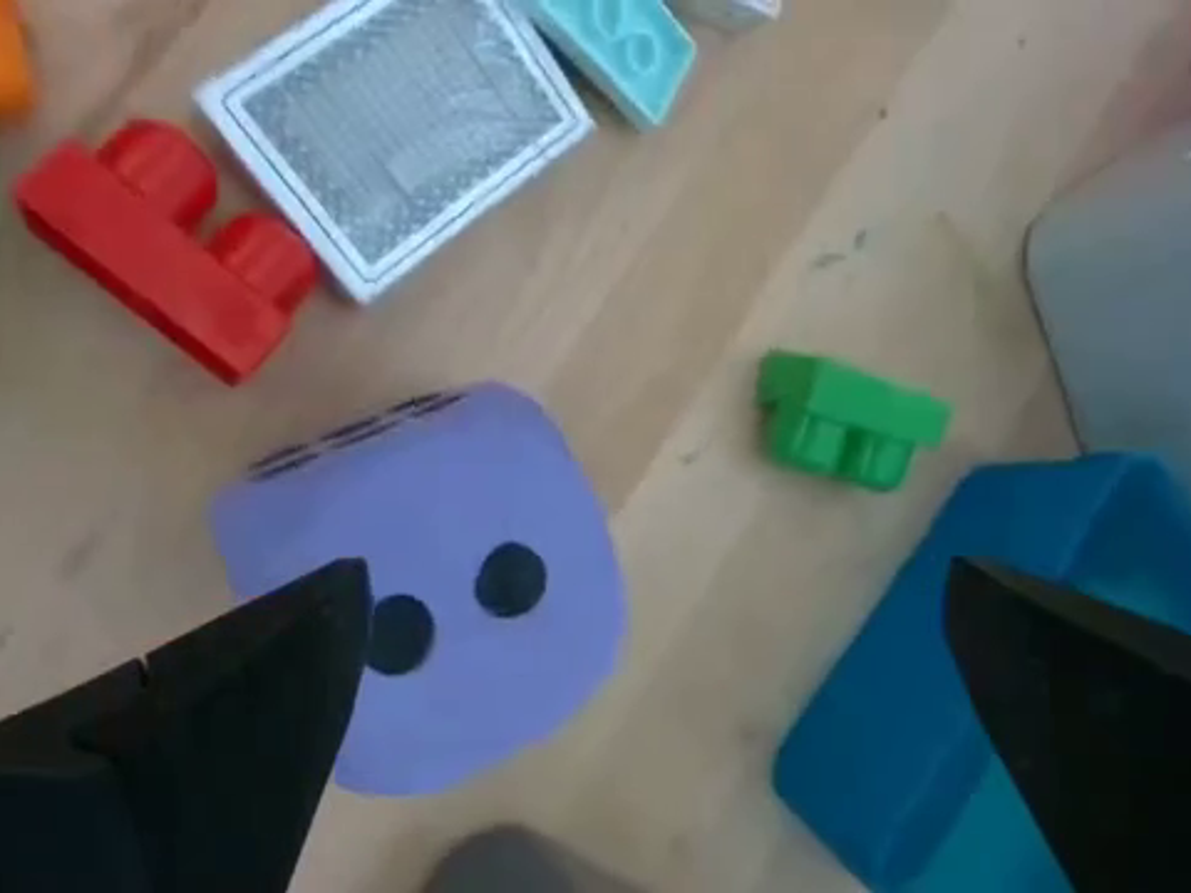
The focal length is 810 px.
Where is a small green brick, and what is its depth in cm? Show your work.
Position in the image: (849, 415)
Endpoints: (757, 398), (934, 448)
Size in pixels = √((934 - 757)² + (448 - 398)²) = 184 px
Real size ≈ 6.8 cm
Distance = focal length × real size / size in pixels = 810 × 6.8 / 184 = 29.9 cm
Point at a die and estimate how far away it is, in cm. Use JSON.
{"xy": [423, 589], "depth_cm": 17.0}
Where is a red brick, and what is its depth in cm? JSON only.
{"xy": [174, 234], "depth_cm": 18.8}
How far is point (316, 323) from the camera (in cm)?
23.1
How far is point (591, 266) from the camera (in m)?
0.264
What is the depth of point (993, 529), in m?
0.304
